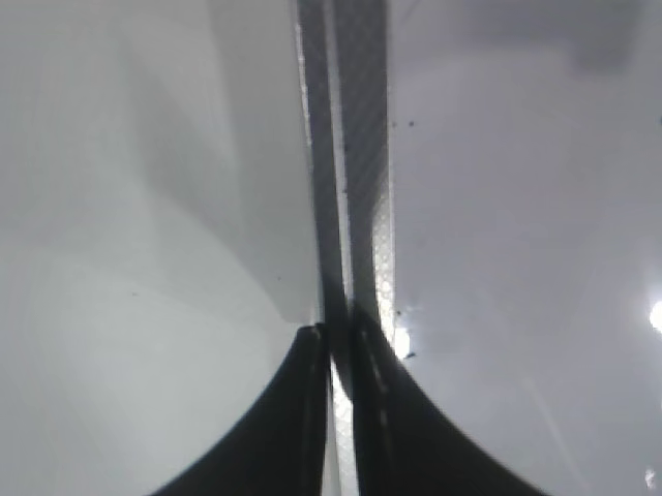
[INFO] the spot at [488, 450] or the frame strip @ [347, 155] in front: The frame strip @ [347, 155].
[INFO] point-to-point distance the frame strip @ [347, 155]–the spot at [246, 179]: 2.4 centimetres.
[INFO] Distance (the spot at [167, 395], the spot at [152, 107]): 8.4 centimetres.
